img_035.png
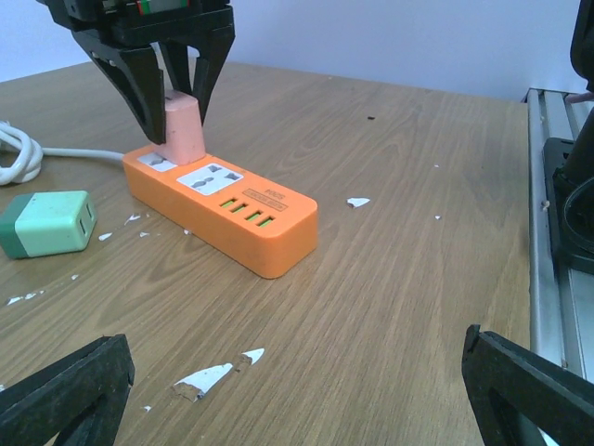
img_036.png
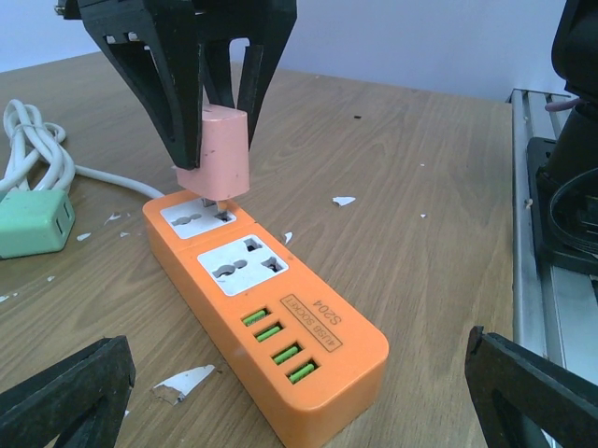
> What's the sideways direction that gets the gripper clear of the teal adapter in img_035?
right
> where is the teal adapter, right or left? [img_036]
left
